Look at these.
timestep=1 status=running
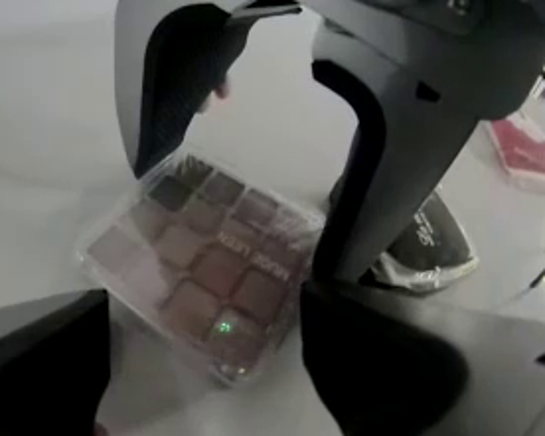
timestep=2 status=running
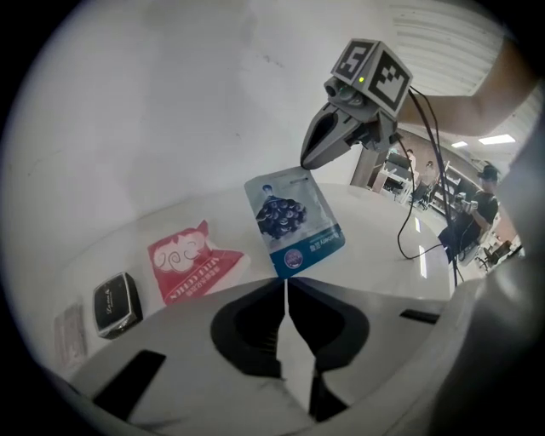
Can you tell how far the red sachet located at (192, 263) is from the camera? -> The red sachet located at (192, 263) sits about 11.6cm away.
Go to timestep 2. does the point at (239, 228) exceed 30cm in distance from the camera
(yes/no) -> no
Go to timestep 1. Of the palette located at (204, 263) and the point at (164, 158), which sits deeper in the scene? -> The point at (164, 158), I'd say.
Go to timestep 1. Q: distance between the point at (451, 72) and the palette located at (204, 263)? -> Approximately 10.6cm.
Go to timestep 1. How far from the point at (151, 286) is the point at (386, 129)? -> Straight line: 10.2cm.
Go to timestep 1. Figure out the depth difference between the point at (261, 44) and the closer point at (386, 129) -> The point at (261, 44) sits 18.6cm further back.
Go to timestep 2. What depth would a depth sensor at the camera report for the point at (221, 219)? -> 21.2cm from the camera.
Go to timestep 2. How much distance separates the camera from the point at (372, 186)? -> Its depth is about 115.6cm.
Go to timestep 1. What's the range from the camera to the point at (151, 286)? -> 11.1cm or so.
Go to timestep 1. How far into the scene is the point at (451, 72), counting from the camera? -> It's about 7.9cm away.
